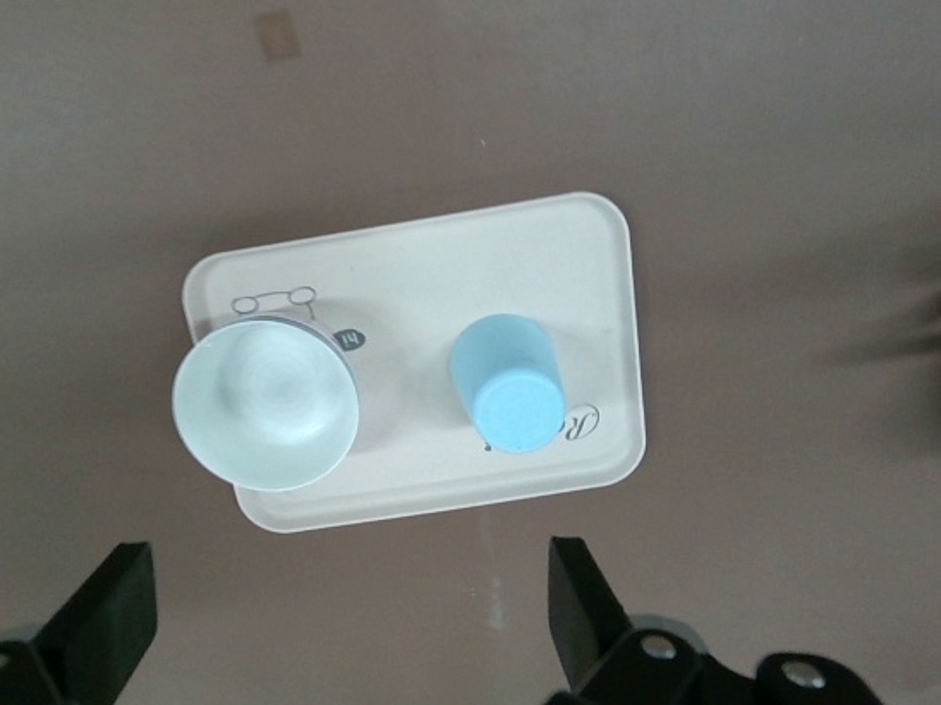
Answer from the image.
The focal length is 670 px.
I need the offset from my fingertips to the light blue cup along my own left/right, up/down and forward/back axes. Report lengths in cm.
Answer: Right: 7.3 centimetres, up: 0.1 centimetres, forward: 23.3 centimetres
